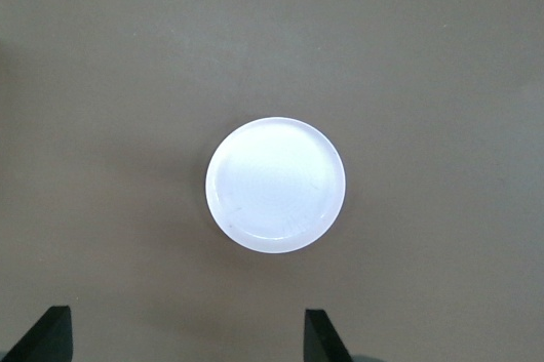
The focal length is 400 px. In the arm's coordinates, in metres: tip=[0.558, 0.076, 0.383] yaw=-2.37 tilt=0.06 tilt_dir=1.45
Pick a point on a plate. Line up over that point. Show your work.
Plate: at (275, 174)
Going straight down, the gripper lands at: (220, 174)
Error right in the image ≈ 0.074 m
Error up in the image ≈ -0.001 m
Image right, in the arm's axes = (cos(yaw), sin(yaw)) = (cos(-2.37), sin(-2.37)) = (-0.717, -0.697)
Image up, in the arm's axes = (-sin(yaw), cos(yaw)) = (0.697, -0.717)
Move = error right · image right + error up · image up = 0.074 · (-0.717, -0.697) + (-0.001) · (0.697, -0.717) = (-0.054, -0.051) m
Goal = tip + move = (0.558, 0.076) + (-0.054, -0.051) = (0.504, 0.025) m
Distance to move = √((-0.054)² + (-0.051)²) = 0.074 m
Lined up already (within 0.02 m)? 0.074 ≥ 0.02, so no
